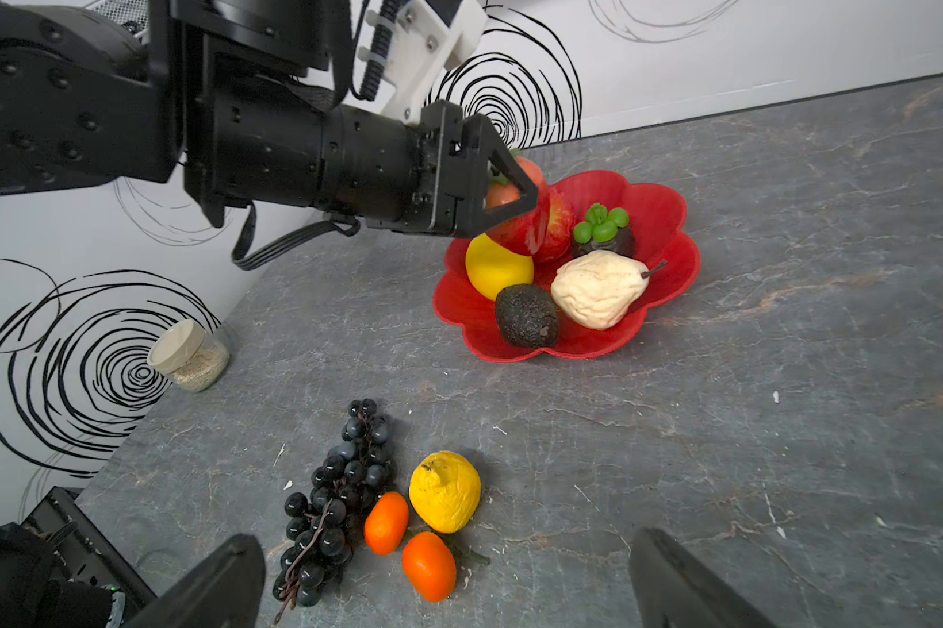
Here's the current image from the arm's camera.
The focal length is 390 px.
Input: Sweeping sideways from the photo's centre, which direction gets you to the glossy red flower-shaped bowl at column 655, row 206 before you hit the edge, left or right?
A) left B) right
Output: B
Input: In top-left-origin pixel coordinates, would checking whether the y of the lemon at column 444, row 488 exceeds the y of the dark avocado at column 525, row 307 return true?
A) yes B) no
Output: A
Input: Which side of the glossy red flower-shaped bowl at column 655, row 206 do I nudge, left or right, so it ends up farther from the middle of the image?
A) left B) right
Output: A
